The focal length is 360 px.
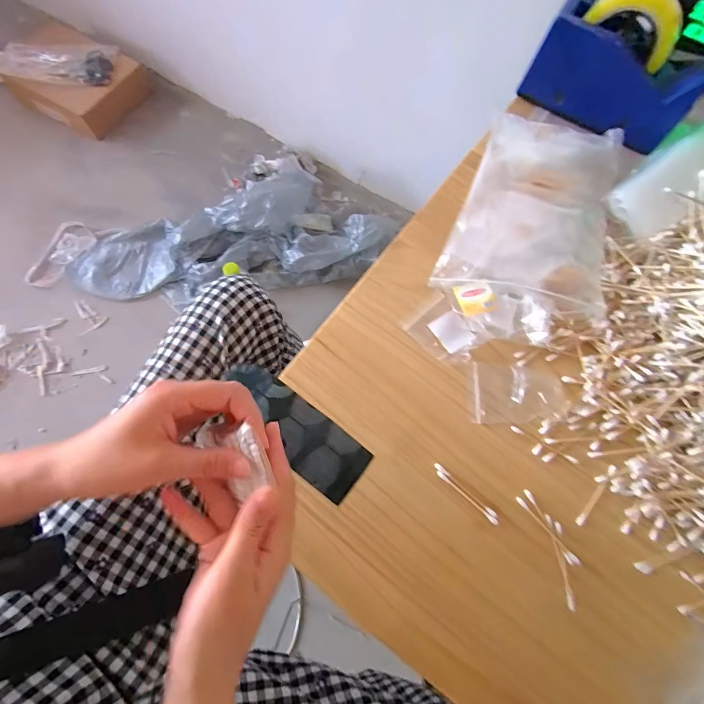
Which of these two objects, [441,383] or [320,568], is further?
[441,383]

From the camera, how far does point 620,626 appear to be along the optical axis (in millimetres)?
336

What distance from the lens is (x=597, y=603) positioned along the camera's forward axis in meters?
0.339

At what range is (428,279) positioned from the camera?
0.429 meters

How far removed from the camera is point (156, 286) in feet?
3.222

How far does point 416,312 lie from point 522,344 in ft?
0.404

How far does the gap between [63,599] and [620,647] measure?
1.607 ft

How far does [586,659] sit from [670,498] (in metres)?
0.169

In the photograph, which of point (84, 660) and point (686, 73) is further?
point (686, 73)

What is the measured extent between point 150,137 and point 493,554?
4.505 ft

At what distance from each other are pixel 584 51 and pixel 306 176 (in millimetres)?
668

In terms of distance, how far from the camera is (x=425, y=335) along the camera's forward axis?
408 millimetres

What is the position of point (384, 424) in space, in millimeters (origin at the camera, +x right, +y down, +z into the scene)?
(34, 76, 381)

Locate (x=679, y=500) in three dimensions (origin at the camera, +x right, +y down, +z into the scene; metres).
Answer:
(0.316, 0.143, 0.351)

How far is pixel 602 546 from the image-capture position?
353 mm

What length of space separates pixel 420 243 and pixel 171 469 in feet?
1.172

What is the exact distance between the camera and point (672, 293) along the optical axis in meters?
0.379

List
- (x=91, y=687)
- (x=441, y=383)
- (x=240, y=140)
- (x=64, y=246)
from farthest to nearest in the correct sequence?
(x=240, y=140), (x=64, y=246), (x=441, y=383), (x=91, y=687)

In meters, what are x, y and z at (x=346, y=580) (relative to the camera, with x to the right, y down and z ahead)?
(-0.005, 0.215, 0.343)

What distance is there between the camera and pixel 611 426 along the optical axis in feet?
1.240

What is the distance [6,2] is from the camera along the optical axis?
1235 mm

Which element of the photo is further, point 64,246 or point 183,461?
point 64,246

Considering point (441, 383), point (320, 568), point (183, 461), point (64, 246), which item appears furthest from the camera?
point (64, 246)
